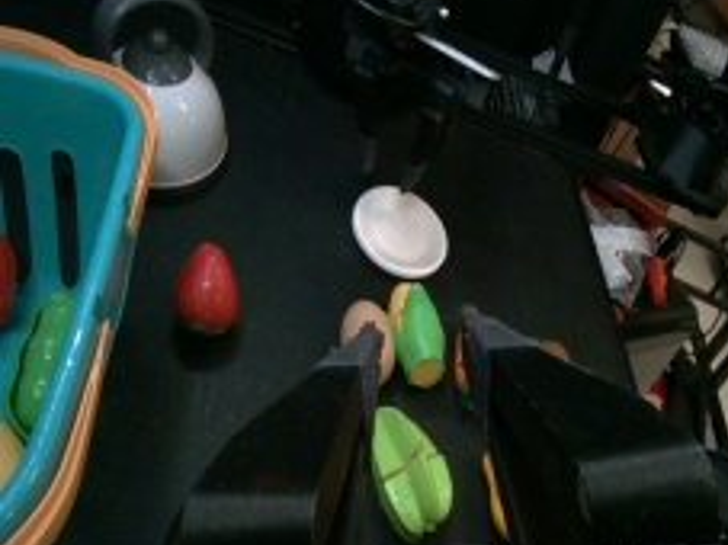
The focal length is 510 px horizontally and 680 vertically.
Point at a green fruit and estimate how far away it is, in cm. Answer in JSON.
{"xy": [402, 463], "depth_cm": 33.6}
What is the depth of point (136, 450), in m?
0.325
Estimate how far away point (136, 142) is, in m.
0.288
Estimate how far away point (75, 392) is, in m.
0.198
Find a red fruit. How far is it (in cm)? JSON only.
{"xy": [210, 286], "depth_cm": 35.8}
